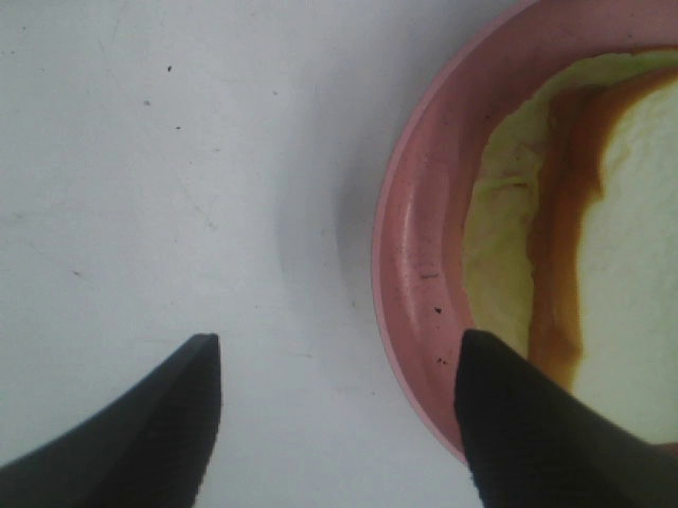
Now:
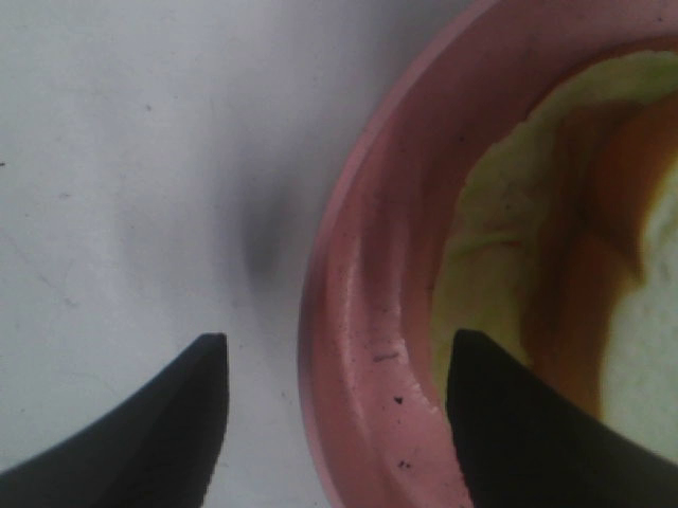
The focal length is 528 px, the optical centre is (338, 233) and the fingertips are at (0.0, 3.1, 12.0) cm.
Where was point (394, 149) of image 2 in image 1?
[440, 119]
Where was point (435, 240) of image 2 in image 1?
[467, 186]
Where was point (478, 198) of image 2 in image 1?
[497, 153]
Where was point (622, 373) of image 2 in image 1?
[591, 261]
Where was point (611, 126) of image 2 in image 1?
[585, 97]
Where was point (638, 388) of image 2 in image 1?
[603, 272]
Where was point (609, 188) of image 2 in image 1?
[581, 137]
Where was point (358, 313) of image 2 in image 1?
[411, 240]
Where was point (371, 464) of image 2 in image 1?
[417, 355]
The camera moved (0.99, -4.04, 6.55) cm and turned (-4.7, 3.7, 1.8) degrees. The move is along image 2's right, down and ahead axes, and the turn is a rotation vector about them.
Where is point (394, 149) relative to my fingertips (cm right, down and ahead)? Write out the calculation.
Match in image 1: (440, 119)
Lens distortion: small
Without the rotation = (440, 119) rotated by (4.7, -3.7, -1.8) degrees = (402, 71)
Parallax in y = 71 - 149 = -78 px
Pixels from centre = 71 - 233 = -162 px
Depth = (focal length * move down - pixels from centre * move ahead) / parallax = (528 * (-4.04) - (-162) * 6.55) / (-78) = (-2133.12 - (-1061.1)) / (-78) = -1072.02 / (-78) = 13.7 cm
Right of the camera = (x - centre x) * depth / focal length = (394 - 338) * 13.7 / 528 = 1.5 cm
Down from the camera = (y - centre y) * depth / focal length = (149 - 233) * 13.7 / 528 = -2.2 cm
From the fingertips = (right, down, depth) - fingertips = (1.5, -2.2, 13.7) - (0.0, 3.1, 12.0) = (1.5, -5.3, 1.7) cm
Between the fingers? no
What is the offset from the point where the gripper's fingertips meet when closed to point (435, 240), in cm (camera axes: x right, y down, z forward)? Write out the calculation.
Match in image 1: (467, 186)
Lens distortion: small
Without the rotation = (467, 186) rotated by (4.7, -3.7, -1.8) degrees = (430, 139)
Parallax in y = 139 - 240 = -101 px
Pixels from centre = 139 - 233 = -94 px
Depth = (focal length * move down - pixels from centre * move ahead) / parallax = (528 * (-4.04) - (-94) * 6.55) / (-101) = (-2133.12 - (-615.7)) / (-101) = -1517.42 / (-101) = 15.0 cm
Right of the camera = (x - centre x) * depth / focal length = (435 - 338) * 15.0 / 528 = 2.8 cm
Down from the camera = (y - centre y) * depth / focal length = (240 - 233) * 15.0 / 528 = 0.2 cm
From the fingertips = (right, down, depth) - fingertips = (2.8, 0.2, 15.0) - (0.0, 3.1, 12.0) = (2.8, -2.9, 3.0) cm
Between the fingers? no
